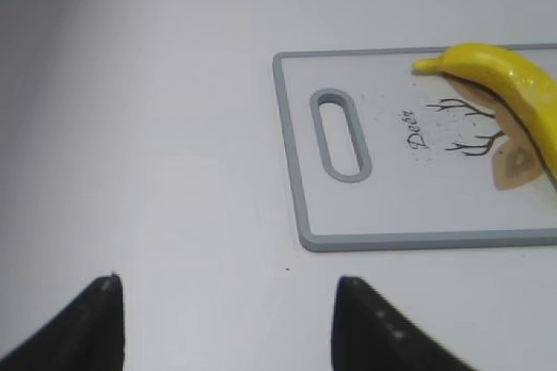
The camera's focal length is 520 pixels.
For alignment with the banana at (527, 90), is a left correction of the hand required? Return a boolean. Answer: False
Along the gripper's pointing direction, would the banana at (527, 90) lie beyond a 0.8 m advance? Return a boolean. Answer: False
